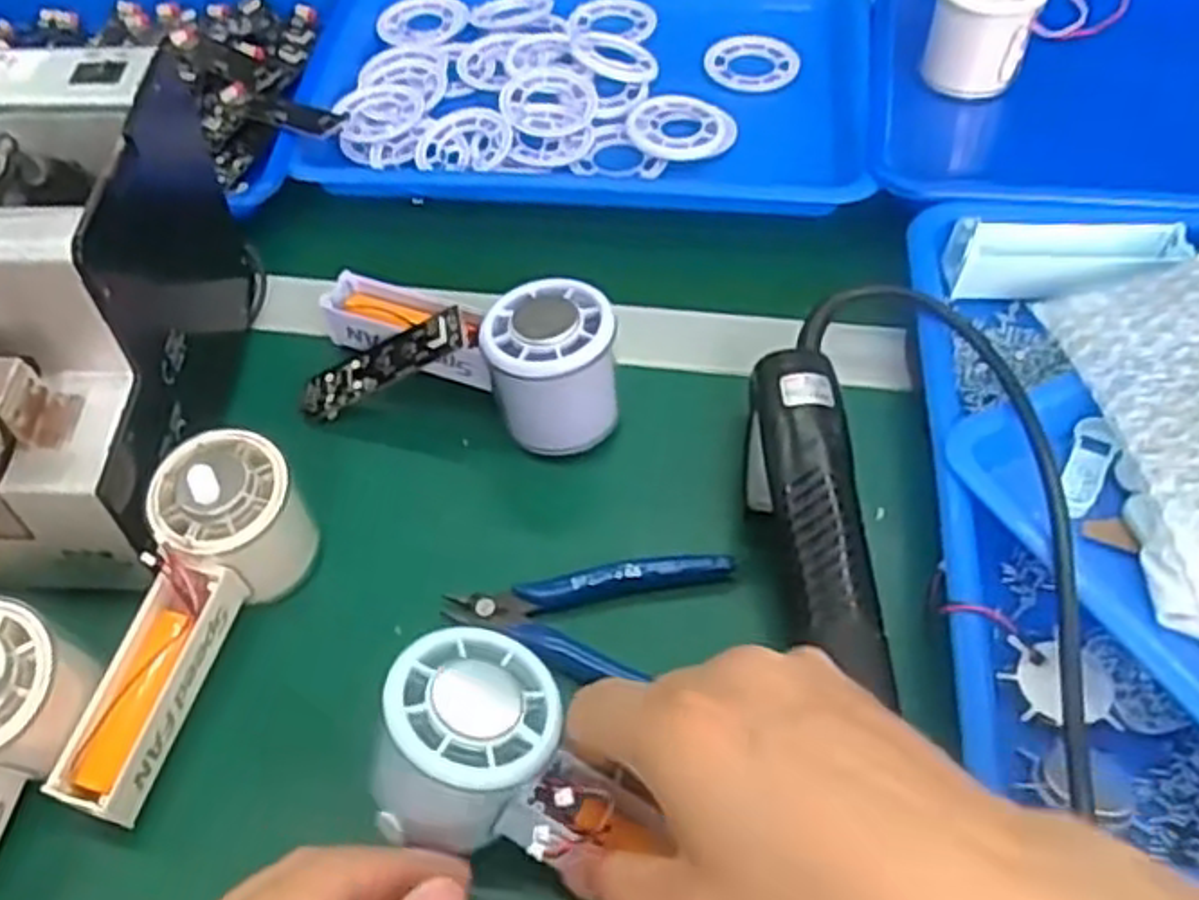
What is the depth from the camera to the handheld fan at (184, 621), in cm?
40.5
